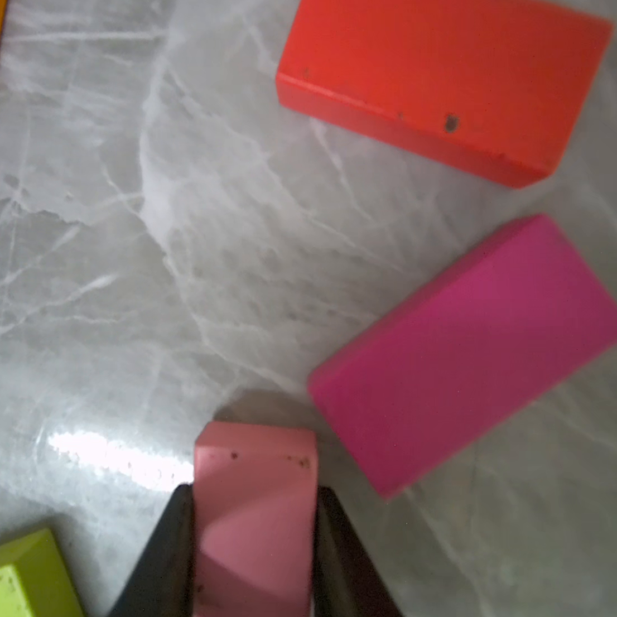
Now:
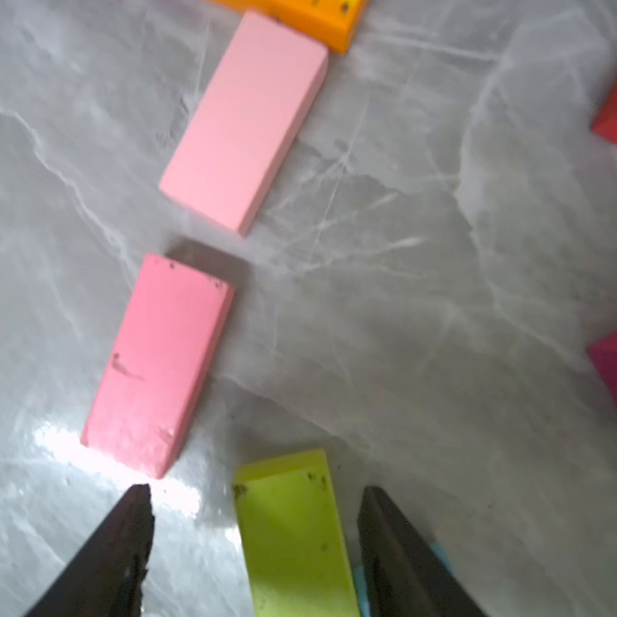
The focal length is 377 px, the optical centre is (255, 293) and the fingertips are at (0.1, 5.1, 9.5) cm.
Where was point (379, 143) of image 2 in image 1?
[50, 169]
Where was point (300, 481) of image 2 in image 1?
out of view
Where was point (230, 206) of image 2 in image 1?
out of view
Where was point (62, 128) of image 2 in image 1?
out of view
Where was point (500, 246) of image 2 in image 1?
[199, 269]
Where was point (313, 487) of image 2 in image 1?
[3, 589]
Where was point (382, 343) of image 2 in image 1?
[91, 402]
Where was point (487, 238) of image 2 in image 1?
[184, 262]
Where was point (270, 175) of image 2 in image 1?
out of view
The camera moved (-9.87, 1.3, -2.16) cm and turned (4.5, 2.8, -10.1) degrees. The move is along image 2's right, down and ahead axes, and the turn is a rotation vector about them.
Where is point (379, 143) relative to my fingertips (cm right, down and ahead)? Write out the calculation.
Match in image 1: (50, 169)
Lens distortion: small
Without the rotation = (50, 169) rotated by (-4.5, -2.8, 10.1) degrees = (54, 163)
Parallax in x = 54 - 379 = -325 px
Pixels from centre = 54 - 255 = -201 px
Depth = (focal length * move right - pixels from centre * move ahead) / parallax = (377 * (-9.87) - (-201) * (-2.16)) / (-325) = (-3720.99 - 434.16) / (-325) = -4155.15 / (-325) = 12.8 cm
Right of the camera ≈ 4.2 cm
Down from the camera ≈ -4.7 cm
Offset = (right, down, depth) - fingertips = (4.2, -4.7, 12.8) - (0.1, 5.1, 9.5) = (4.1, -9.8, 3.3) cm
Is that point where the fingertips would close? no
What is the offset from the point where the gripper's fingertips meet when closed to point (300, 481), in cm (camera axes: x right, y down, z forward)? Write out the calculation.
Match in image 1: out of view, so can't triangulate
Depth ≈ 11.0 cm
Right of the camera ≈ 1.3 cm
Down from the camera ≈ 5.1 cm
Offset = (right, down, depth) - fingertips = (1.3, 5.1, 11.0) - (0.1, 5.1, 9.5) = (1.2, 0.0, 1.5) cm
Is that point where the fingertips would close? maybe
